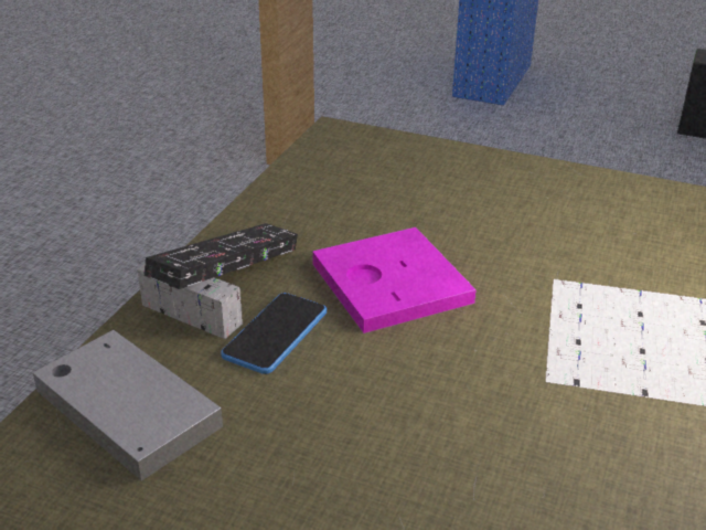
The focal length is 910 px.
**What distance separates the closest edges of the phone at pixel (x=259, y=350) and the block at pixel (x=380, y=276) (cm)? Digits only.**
2.5

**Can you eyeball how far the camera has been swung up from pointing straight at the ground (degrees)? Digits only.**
56

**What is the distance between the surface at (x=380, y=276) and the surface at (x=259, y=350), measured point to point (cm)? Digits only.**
20.6

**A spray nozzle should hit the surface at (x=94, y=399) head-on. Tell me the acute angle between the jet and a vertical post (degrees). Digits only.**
0

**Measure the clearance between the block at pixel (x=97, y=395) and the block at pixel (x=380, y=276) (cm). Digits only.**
22.3

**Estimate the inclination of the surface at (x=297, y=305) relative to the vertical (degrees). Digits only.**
90

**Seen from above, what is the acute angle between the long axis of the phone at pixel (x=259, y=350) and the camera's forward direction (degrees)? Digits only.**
28

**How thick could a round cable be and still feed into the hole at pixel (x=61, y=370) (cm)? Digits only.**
2.1

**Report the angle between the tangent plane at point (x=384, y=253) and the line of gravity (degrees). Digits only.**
90

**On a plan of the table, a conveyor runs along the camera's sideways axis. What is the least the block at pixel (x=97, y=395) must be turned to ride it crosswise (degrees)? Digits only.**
47

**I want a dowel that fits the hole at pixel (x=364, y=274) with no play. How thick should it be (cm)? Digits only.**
4.6

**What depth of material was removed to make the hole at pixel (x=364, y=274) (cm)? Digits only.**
0.8

